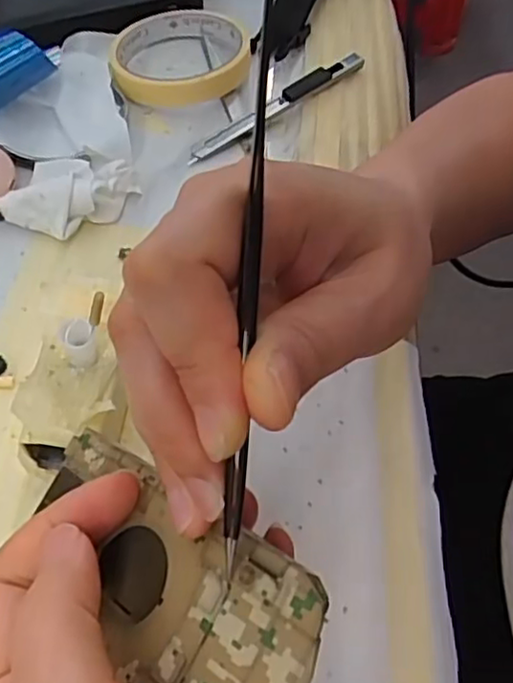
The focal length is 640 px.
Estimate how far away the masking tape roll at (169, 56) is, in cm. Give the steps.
Edges: (109, 58), (251, 58)
Real size: about 9.0 cm
Size in the image = 251 - 109 = 142 px
Distance from the camera = focal length * real size / size in the image = 640 * 9.0 / 142 = 40.6 cm
